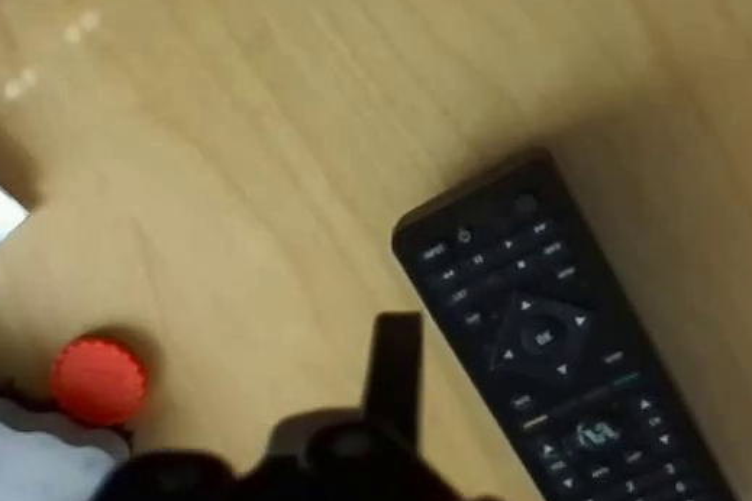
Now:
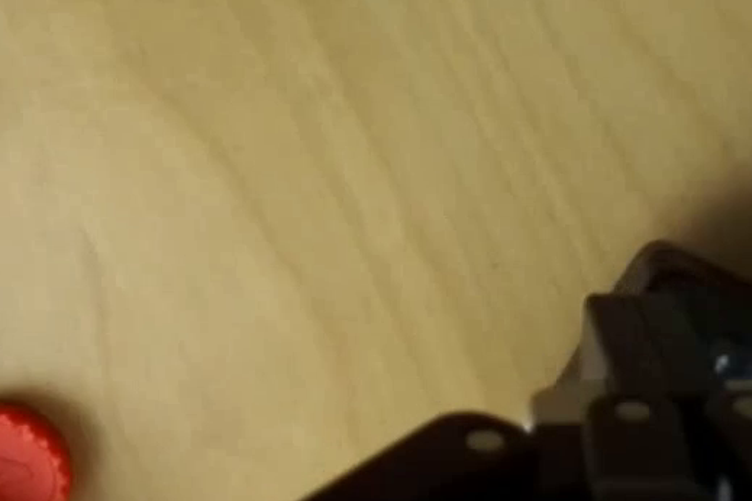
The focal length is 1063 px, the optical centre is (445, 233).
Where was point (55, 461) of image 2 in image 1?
[134, 368]
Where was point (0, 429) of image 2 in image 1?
[97, 351]
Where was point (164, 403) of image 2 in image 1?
[198, 320]
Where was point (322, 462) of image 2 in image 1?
[303, 344]
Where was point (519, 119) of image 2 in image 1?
[386, 108]
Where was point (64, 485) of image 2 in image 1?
[141, 383]
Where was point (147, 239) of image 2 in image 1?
[172, 216]
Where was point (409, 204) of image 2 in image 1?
[329, 170]
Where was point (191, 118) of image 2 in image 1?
[189, 136]
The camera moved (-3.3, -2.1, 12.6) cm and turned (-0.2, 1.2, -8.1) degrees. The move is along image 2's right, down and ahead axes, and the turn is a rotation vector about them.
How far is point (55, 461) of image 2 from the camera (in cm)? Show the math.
Match in image 1: (134, 368)
Lens distortion: small
Without the rotation = (134, 368) rotated by (0.2, -1.2, 8.1) degrees = (94, 318)
Shift in y = 318 − 461 = -143 px
Pixels from centre = 318 − 233 = 85 px
Depth = (focal length × move down − pixels from centre × move ahead) ÷ shift = (1063 × (-2.1) − 85 × 12.6) ÷ (-143) = (-2232.3 − 1071) ÷ (-143) = -3303.3 ÷ (-143) = 23.1 cm
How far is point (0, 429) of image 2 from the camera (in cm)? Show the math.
Match in image 1: (97, 351)
Lens distortion: small
Without the rotation = (97, 351) rotated by (0.2, -1.2, 8.1) degrees = (59, 296)
Shift in y = 296 − 429 = -133 px
Pixels from centre = 296 − 233 = 63 px
Depth = (focal length × move down − pixels from centre × move ahead) ÷ shift = (1063 × (-2.1) − 63 × 12.6) ÷ (-133) = (-2232.3 − 793.8) ÷ (-133) = -3026.1 ÷ (-133) = 22.8 cm
